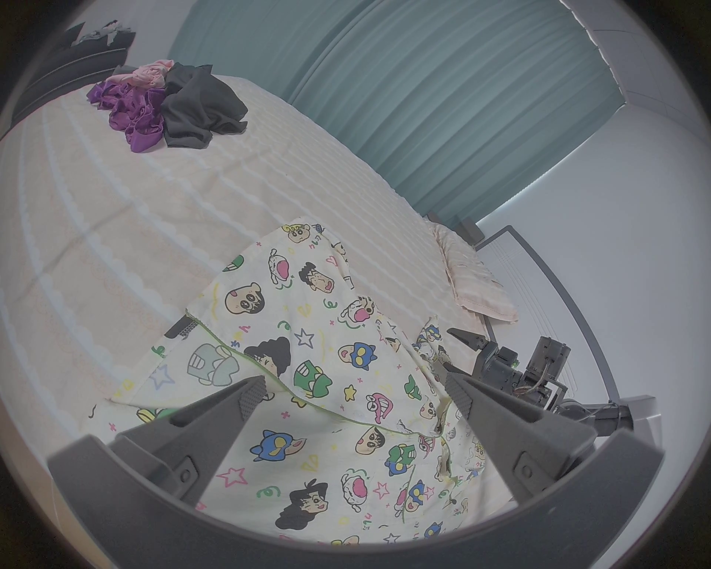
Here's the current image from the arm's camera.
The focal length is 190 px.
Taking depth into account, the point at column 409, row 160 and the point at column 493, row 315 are 46.0 inches apart.
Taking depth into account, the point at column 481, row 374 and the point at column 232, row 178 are 22.4 inches apart.
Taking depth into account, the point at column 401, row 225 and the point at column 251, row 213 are 25.1 inches apart.
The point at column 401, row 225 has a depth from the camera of 30.7 inches.
